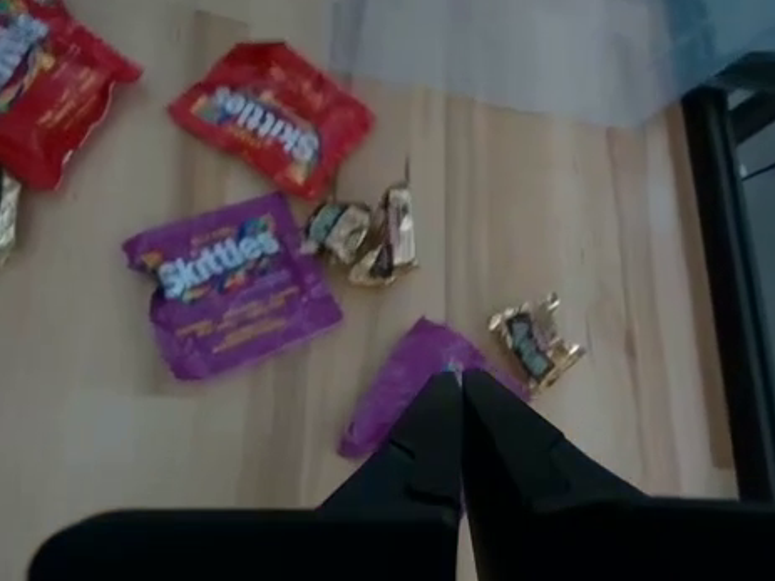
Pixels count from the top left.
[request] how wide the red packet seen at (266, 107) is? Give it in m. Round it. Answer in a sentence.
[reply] The red packet seen at (266, 107) measures 0.08 m across.
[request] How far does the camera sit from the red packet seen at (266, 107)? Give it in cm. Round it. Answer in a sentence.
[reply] The red packet seen at (266, 107) sits 27 cm from the camera.
